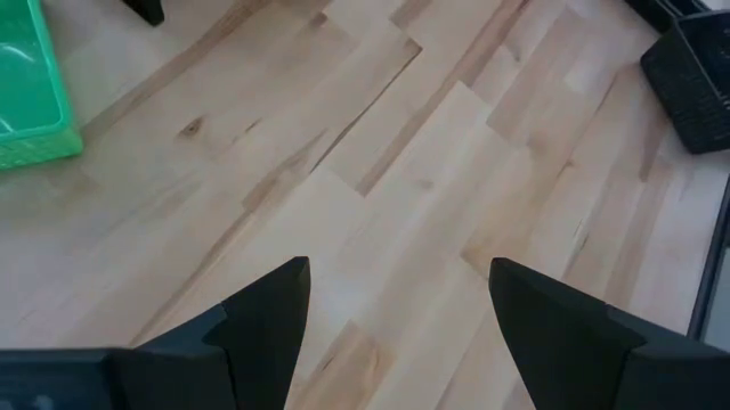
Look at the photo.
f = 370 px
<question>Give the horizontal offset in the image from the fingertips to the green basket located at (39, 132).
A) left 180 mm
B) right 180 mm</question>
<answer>A</answer>
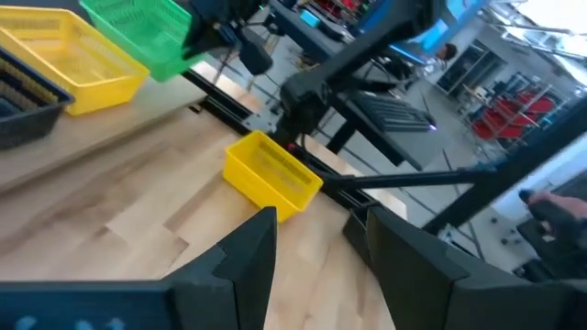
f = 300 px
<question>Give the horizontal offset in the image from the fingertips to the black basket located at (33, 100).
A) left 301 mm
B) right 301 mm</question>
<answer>A</answer>
